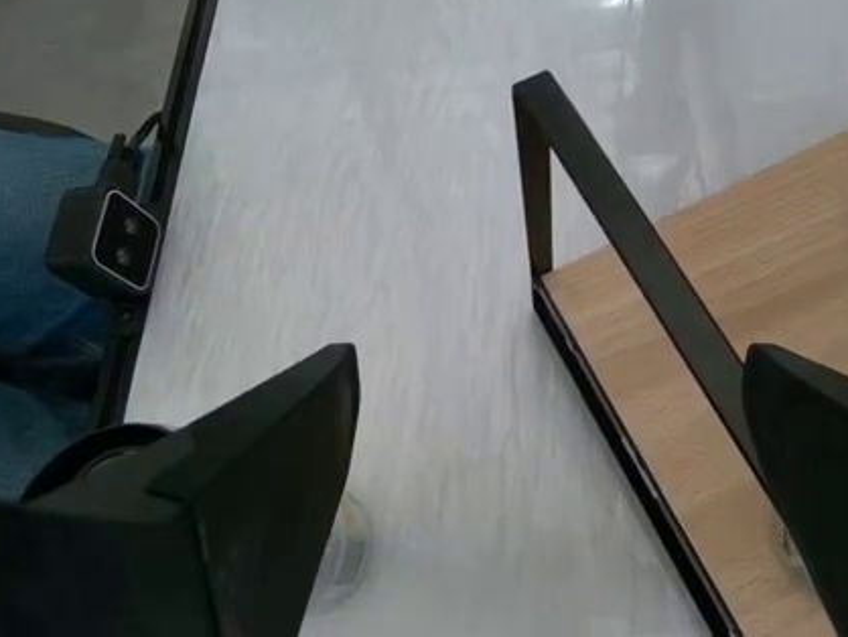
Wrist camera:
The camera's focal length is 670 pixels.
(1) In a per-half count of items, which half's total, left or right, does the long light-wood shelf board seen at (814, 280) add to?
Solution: right
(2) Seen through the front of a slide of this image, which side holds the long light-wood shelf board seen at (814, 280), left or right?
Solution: right
